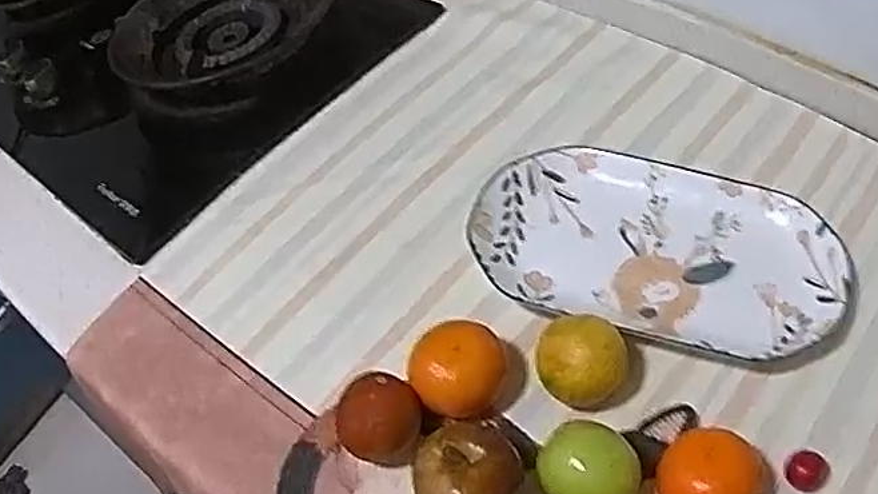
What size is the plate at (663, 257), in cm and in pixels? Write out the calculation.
Physical size ≈ 28.8 cm
Edge pixels: (469, 208), (854, 300)
Size in the image = √((854 - 469)² + (300 - 208)²) = 396 px
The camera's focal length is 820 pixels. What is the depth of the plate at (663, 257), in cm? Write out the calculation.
Depth = focal length · physical size / size in the image = 820 · 28.8 / 396 = 59.6 cm
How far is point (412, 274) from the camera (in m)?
0.61
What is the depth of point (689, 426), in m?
0.53
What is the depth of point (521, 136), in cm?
68.1
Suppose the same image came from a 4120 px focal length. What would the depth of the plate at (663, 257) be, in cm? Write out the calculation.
Depth = focal length · physical size / size in the image = 4120 · 28.8 / 396 = 299.6 cm
